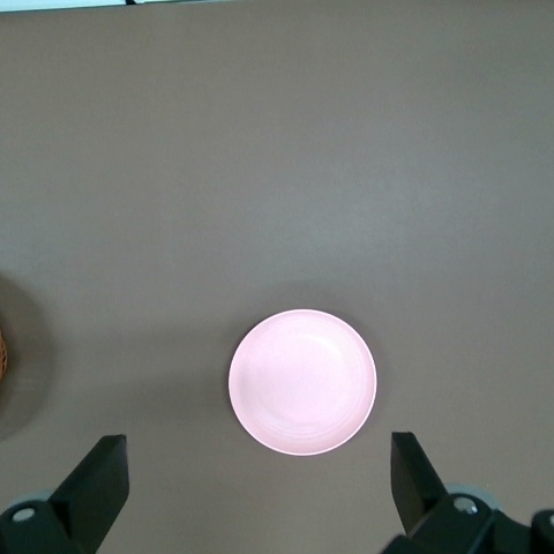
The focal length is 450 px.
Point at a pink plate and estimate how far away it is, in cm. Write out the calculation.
Position in the image: (302, 369)
Edges: (237, 349), (367, 414)
Size in the image = √((367 - 237)² + (414 - 349)²) = 145 px
True size ≈ 19.6 cm
Distance = focal length · true size / size in the image = 450 · 19.6 / 145 = 60.8 cm
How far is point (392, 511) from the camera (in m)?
0.627
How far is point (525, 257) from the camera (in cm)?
61.7
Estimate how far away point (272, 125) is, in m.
0.605
